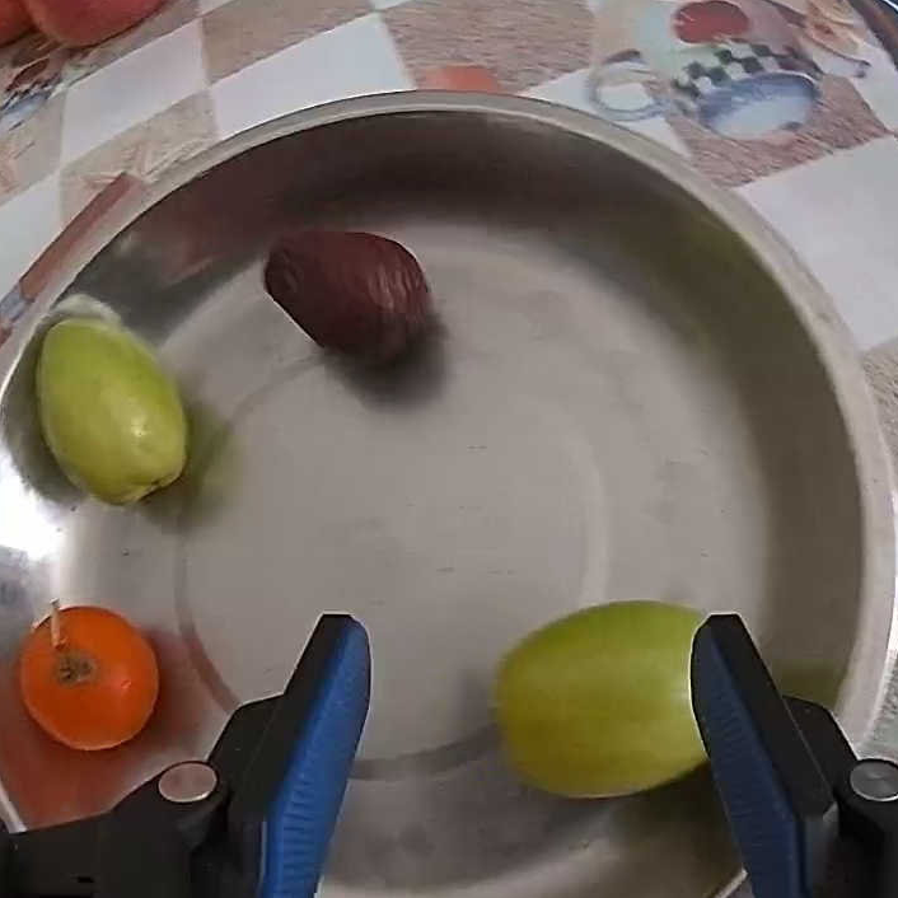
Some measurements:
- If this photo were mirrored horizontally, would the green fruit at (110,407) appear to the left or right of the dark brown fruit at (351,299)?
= right
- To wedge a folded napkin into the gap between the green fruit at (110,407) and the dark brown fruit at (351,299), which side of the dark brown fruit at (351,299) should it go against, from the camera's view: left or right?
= left
